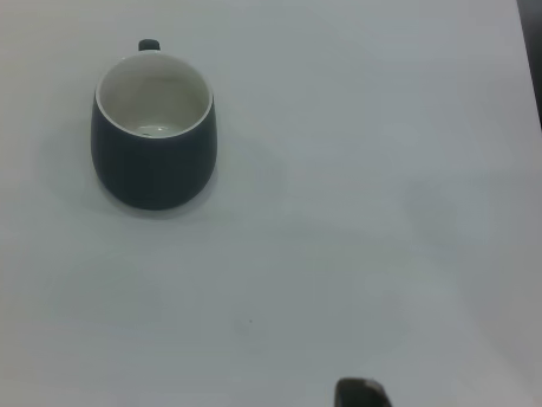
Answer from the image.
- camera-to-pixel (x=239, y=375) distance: 48 cm.
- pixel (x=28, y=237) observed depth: 51 cm.
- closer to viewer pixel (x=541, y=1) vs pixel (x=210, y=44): Pixel (x=210, y=44).
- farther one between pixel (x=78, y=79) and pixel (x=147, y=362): Pixel (x=78, y=79).
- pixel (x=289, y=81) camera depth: 62 cm.
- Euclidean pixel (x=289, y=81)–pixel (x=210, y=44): 8 cm.
